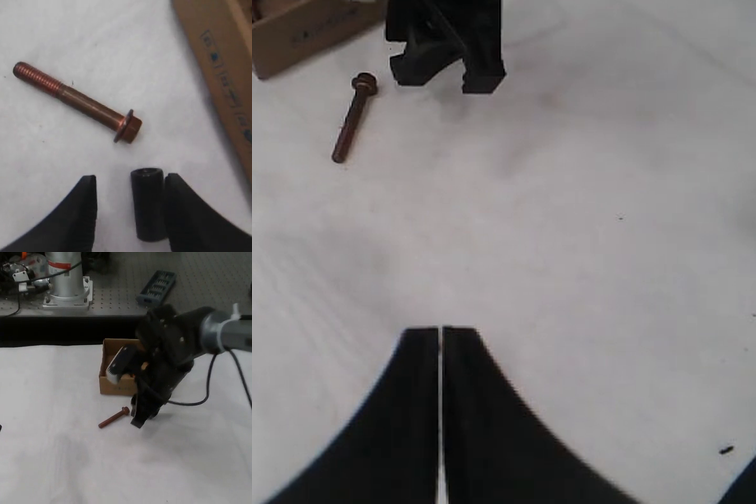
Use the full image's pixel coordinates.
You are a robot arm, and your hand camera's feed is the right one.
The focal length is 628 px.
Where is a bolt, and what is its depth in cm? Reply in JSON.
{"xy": [353, 119], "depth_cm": 43.9}
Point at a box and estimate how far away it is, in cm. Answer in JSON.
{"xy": [299, 37], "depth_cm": 45.3}
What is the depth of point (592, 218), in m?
0.413
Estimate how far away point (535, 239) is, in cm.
40.6
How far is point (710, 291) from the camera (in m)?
0.390
